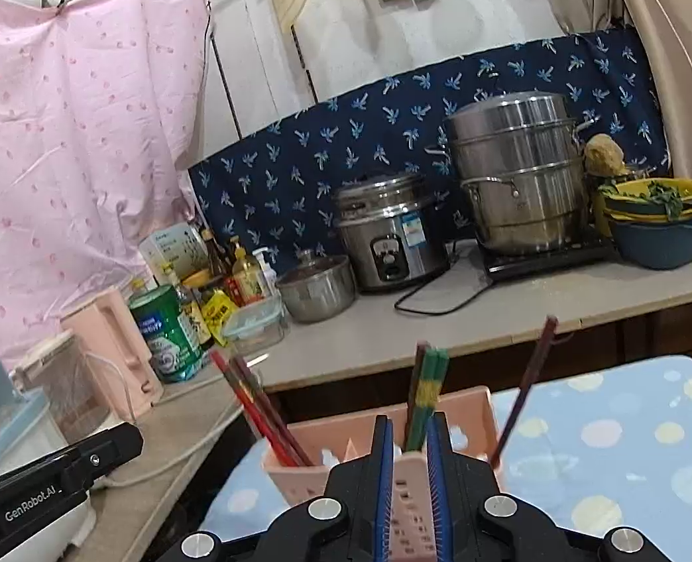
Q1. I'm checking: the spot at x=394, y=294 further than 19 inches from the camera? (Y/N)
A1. Y

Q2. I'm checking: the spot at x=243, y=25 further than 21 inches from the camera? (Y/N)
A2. Y

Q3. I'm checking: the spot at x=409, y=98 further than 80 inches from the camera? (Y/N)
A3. N

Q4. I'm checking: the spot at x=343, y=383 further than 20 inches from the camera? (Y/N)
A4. Y

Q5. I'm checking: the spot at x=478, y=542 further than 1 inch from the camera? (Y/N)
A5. Y

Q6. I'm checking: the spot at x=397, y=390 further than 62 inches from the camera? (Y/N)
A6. N

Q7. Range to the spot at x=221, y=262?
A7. I'd say 46.4 inches.

